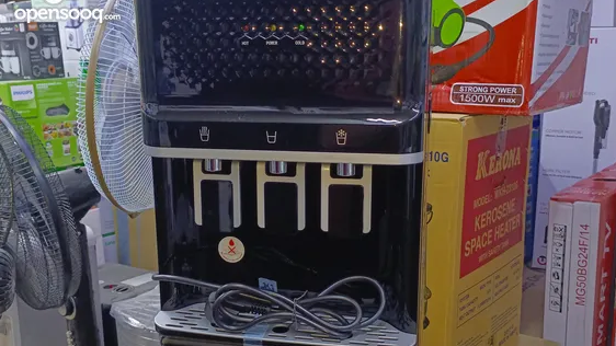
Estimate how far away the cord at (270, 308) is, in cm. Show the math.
Edges: (154, 279), (377, 280)
True size ≈ 28.0 cm
Apparent size = sqrt((377 - 154)^2 + (280 - 279)^2) = 223 px
Focal length ≈ 680 px
Distance from the camera = focal length * true size / apparent size = 680 * 28.0 / 223 = 85.4 cm
